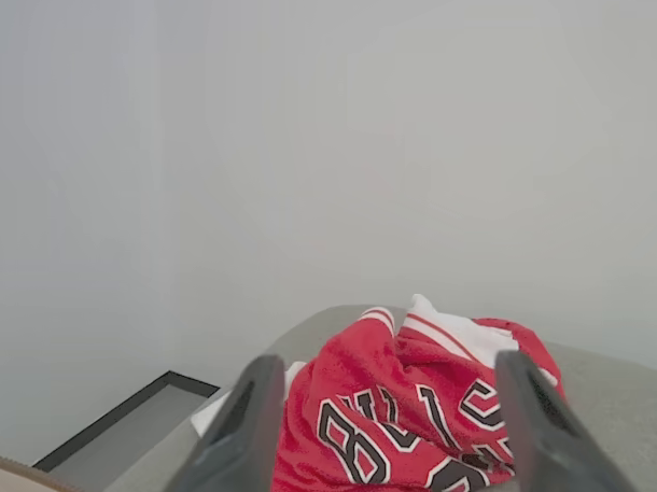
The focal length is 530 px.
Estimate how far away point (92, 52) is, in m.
0.656
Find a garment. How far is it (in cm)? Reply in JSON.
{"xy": [392, 427], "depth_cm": 30.1}
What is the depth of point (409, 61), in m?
0.616
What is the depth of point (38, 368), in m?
0.701
